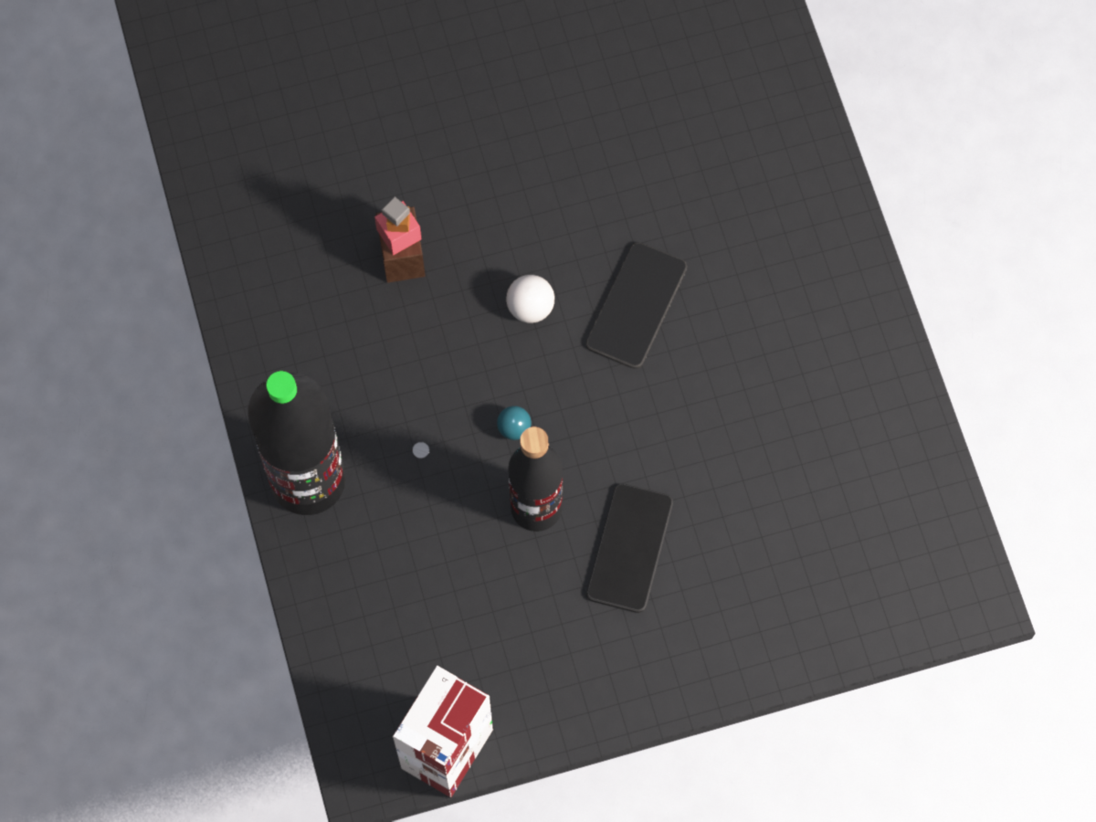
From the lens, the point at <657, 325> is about 10.2 feet away.
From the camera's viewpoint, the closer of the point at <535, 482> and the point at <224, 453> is the point at <535, 482>.
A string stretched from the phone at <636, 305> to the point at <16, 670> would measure 3.5 feet.
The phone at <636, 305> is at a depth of 10.3 feet.
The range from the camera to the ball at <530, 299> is 10.1 feet.
